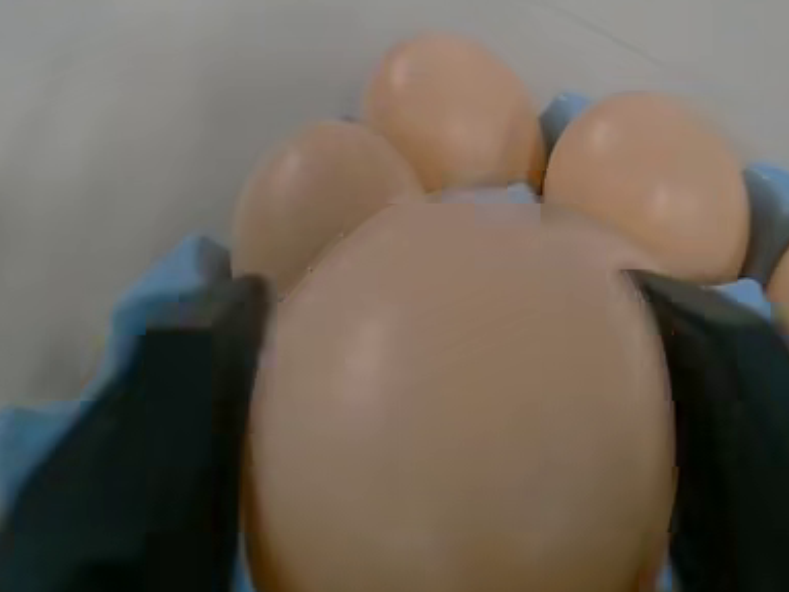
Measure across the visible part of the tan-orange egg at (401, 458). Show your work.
Physical span ~ 3.9 cm
Edges: (252, 448), (670, 477)
Span in pixels = sqrt((670 - 252)**2 + (477 - 448)**2) = 419 px
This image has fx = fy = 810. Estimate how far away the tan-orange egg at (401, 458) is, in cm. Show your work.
Distance = focal length * physical span / span in pixels = 810 * 3.9 / 419 = 7.5 cm
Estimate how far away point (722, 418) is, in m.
0.072
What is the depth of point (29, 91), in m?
0.257
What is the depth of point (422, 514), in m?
0.068
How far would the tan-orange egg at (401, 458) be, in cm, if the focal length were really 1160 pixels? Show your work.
Distance = focal length * physical span / span in pixels = 1160 * 3.9 / 419 = 10.8 cm
